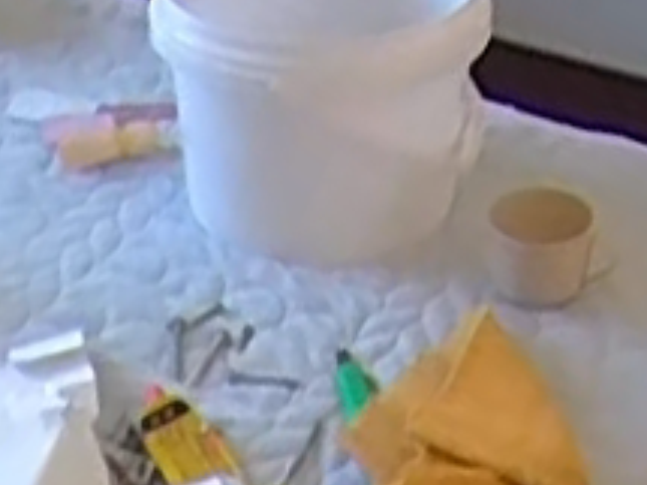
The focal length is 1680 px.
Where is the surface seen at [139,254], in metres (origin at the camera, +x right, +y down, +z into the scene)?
(-0.113, 0.007, 1.034)

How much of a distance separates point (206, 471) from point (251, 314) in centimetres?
15.8

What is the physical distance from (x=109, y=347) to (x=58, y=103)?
0.934 feet

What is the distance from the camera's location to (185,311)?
991 millimetres

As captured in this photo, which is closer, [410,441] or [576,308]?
[410,441]

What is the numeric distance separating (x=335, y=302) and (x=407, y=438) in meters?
0.164

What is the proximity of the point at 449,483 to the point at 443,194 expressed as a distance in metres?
0.243

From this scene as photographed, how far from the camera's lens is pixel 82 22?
123.8 centimetres

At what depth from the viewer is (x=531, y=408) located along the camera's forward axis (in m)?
0.853

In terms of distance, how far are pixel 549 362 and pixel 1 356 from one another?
0.303 meters

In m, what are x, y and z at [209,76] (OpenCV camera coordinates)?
(-0.067, -0.097, 0.989)

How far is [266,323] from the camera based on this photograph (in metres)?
0.972

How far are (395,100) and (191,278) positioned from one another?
0.534ft

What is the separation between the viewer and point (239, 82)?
3.147 ft

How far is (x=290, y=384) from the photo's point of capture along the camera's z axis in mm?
923

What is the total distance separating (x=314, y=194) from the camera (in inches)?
38.97

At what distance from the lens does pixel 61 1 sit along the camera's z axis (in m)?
1.258

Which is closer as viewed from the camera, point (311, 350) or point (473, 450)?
point (473, 450)

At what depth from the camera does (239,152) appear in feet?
3.280

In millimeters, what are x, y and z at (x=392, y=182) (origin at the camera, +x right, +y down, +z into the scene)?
(40, -34, 972)
